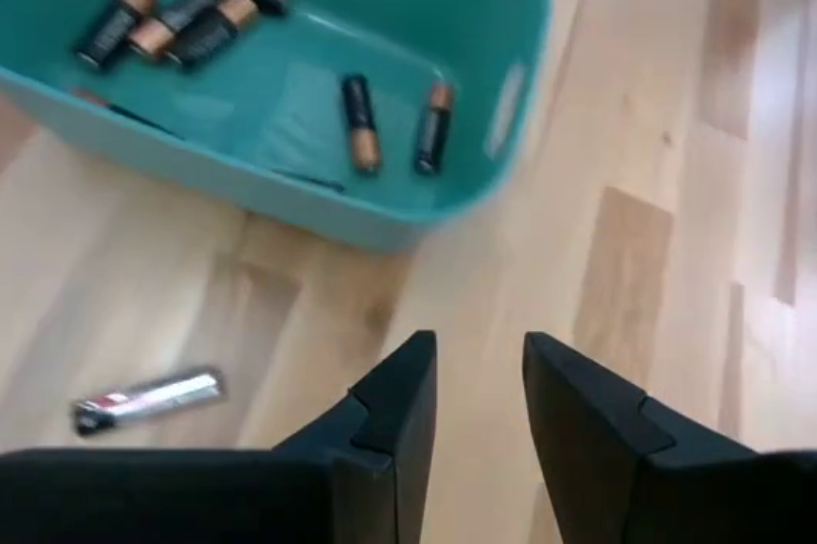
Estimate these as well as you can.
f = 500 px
- How should the TCP move, along its own three axes, to reach the silvery battery?
- 12.0 cm to the left, then 5.4 cm down, then 6.4 cm forward.
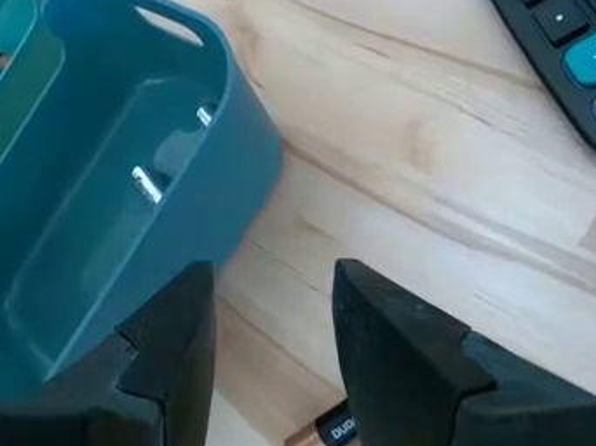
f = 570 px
- How should the TCP move, along its own three axes, to reach the battery seen at (335, 431)?
- 3.5 cm to the right, then 10.3 cm down, then 7.2 cm forward.
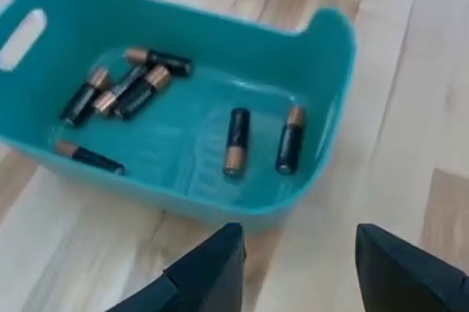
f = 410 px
- How should the TCP move, along its own three axes, to reach the teal tray seen at (8, 101)?
- 16.9 cm to the left, then 1.2 cm up, then 15.5 cm forward.
